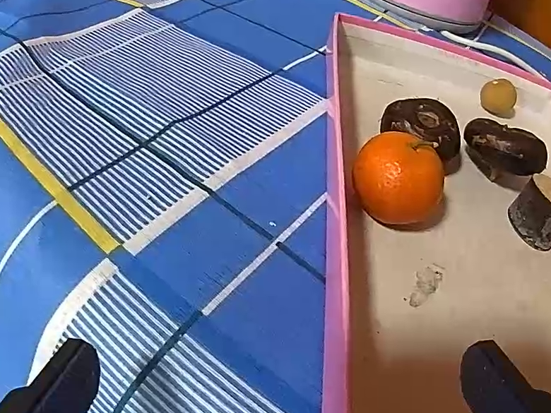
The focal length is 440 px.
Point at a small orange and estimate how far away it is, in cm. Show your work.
Pixel: (398, 169)
Endpoints: (398, 131), (398, 224)
Apparent size = 224 - 131 = 93 px
True size ~ 3.8 cm
Distance = focal length * true size / apparent size = 440 * 3.8 / 93 = 18.0 cm
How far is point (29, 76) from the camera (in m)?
0.216
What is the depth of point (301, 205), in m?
0.186
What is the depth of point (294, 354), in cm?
14.1
